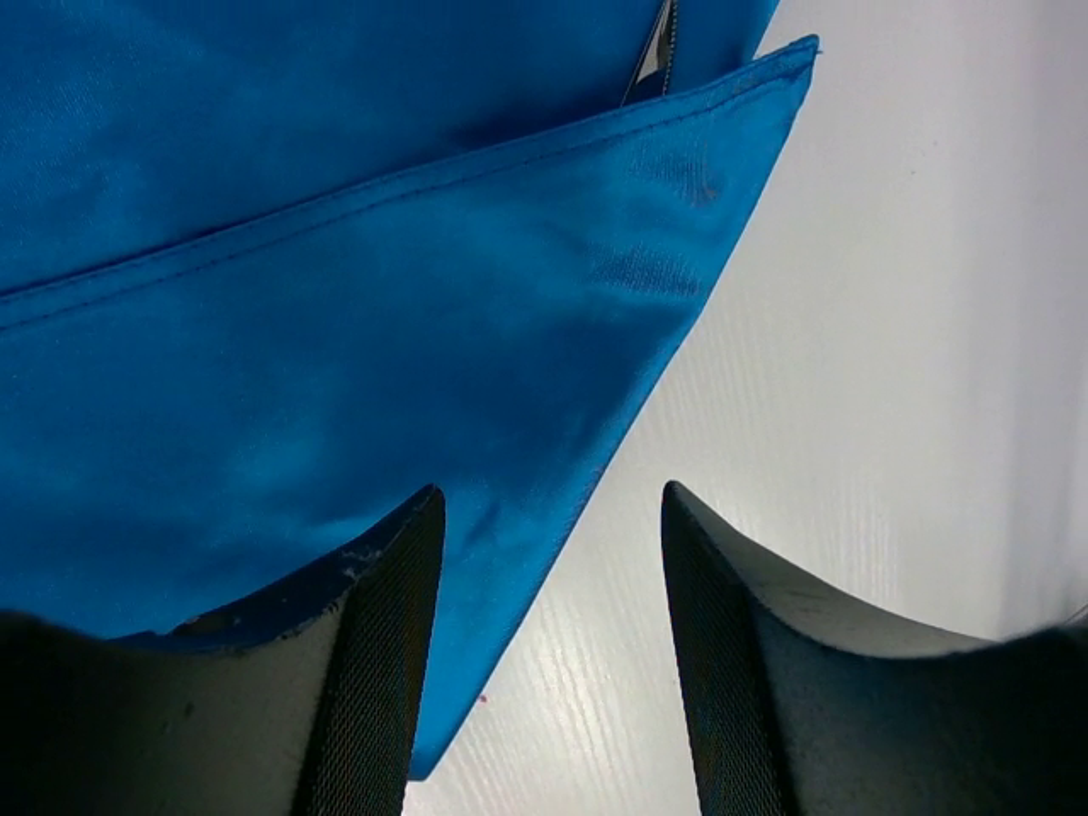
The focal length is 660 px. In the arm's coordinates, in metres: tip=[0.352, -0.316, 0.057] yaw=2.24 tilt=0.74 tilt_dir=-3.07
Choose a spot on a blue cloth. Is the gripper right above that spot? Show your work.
Blue cloth: pixel (342, 254)
Going straight down, the gripper lands at: (475, 444)
Error right in the image ≈ -0.032 m
Error up in the image ≈ 0.053 m
Image right, in the arm's axes = (cos(yaw), sin(yaw)) = (cos(2.24), sin(2.24)) = (-0.620, 0.784)
Image up, in the arm's axes = (-sin(yaw), cos(yaw)) = (-0.784, -0.620)
Move = error right · image right + error up · image up = -0.032 · (-0.620, 0.784) + 0.053 · (-0.784, -0.620) = (-0.022, -0.058) m
Goal = tip + move = (0.352, -0.316) + (-0.022, -0.058) = (0.330, -0.374) m
Length of the move = √((-0.022)² + (-0.058)²) = 0.062 m
Lined up (within 0.02 m)? 0.062 ≥ 0.02, so no
